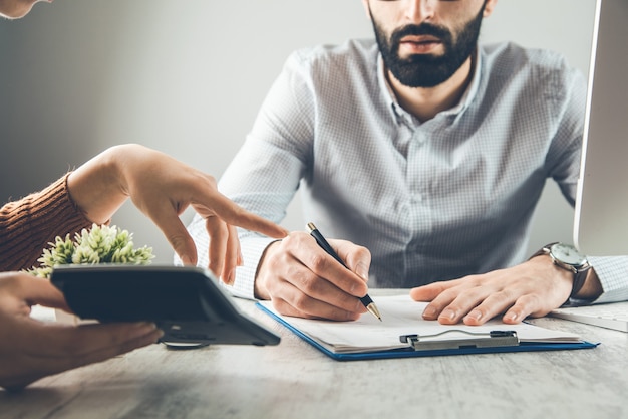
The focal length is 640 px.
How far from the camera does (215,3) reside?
2.13m

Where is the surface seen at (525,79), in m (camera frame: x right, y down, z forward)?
(0.56, -0.35, 1.71)

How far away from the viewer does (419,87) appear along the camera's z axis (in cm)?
168

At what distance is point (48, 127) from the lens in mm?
2131

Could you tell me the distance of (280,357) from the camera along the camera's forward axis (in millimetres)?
698

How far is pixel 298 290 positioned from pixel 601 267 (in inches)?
22.2

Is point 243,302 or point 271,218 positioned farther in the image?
point 271,218

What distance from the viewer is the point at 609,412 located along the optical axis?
0.53 metres

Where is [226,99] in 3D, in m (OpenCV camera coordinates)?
(-0.29, -0.37, 2.14)

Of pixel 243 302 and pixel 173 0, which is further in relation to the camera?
pixel 173 0

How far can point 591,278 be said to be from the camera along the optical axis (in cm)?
112

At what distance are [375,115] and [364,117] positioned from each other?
0.10 ft

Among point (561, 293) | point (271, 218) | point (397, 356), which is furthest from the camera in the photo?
point (271, 218)

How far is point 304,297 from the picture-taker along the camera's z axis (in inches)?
36.2

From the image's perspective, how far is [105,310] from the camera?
1.77 feet

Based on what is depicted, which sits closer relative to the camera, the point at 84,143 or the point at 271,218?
the point at 271,218

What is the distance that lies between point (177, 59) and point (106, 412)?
1781 millimetres

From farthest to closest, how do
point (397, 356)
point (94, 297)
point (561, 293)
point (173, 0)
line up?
1. point (173, 0)
2. point (561, 293)
3. point (397, 356)
4. point (94, 297)

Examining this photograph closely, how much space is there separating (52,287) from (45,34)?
1.80 m

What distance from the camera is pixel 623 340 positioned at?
0.82 m

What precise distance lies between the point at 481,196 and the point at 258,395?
120 centimetres

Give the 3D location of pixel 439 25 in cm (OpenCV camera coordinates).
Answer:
(32, -47, 164)

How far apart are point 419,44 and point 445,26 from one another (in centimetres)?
8
